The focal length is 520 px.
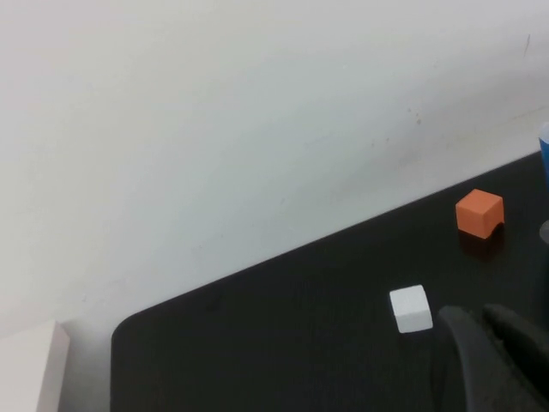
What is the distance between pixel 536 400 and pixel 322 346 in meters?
0.465

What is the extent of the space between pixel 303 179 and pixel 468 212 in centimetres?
19.3

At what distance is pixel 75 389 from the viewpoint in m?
0.687

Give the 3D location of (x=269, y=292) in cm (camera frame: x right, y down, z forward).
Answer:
(-0.8, 9.7, 62.3)

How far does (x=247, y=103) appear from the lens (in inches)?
22.34

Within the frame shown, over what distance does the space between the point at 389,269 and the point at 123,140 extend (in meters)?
0.324

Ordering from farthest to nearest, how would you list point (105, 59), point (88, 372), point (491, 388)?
point (88, 372) > point (105, 59) > point (491, 388)

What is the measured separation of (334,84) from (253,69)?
9.6 centimetres

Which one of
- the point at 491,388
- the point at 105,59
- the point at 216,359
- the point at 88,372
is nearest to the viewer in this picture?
the point at 491,388

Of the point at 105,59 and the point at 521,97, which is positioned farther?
the point at 521,97

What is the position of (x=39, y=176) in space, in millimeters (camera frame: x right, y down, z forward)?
(-244, -36, 543)

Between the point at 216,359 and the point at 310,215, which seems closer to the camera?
the point at 216,359

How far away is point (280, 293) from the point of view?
61.6cm

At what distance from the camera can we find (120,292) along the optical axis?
0.638m

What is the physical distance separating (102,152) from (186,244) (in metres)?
0.150

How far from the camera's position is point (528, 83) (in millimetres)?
659

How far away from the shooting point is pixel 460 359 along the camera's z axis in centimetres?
9.3

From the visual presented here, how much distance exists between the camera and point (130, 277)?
63.2cm

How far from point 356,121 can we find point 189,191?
0.212m

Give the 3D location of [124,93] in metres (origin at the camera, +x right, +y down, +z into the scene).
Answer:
(-0.152, -0.118, 0.527)

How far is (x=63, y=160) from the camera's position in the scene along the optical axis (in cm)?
54.1

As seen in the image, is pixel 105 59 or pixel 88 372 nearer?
pixel 105 59

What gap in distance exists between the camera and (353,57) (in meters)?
0.577
